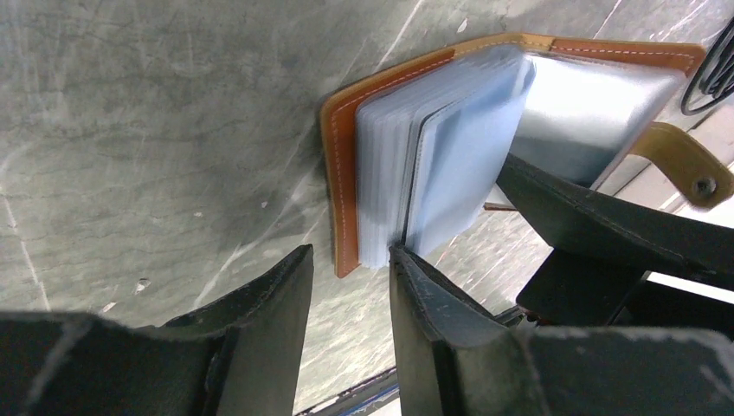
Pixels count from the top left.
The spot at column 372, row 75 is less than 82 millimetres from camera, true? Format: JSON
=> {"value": false}
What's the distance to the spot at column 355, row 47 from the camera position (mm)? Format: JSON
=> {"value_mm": 113}
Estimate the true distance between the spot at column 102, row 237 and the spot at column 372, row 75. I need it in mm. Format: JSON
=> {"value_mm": 96}
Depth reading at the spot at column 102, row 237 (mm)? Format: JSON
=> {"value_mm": 107}
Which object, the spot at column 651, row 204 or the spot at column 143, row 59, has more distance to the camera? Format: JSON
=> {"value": "spot at column 651, row 204"}
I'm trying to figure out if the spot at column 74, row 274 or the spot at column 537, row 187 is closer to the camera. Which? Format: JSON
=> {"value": "spot at column 74, row 274"}
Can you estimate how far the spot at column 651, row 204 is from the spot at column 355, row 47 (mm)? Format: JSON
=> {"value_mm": 486}
